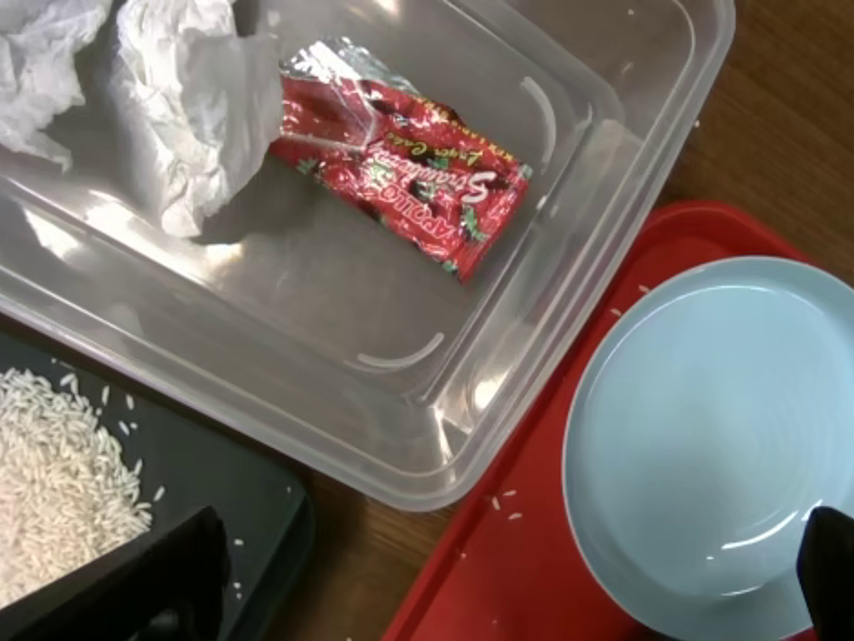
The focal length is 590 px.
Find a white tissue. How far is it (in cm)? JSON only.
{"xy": [203, 93], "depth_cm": 21.5}
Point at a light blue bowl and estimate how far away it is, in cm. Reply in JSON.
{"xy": [745, 412], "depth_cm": 29.6}
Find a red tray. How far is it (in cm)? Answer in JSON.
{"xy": [507, 598], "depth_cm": 28.0}
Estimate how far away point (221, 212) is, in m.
0.247
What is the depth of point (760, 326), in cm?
29.5
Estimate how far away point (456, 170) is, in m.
0.235
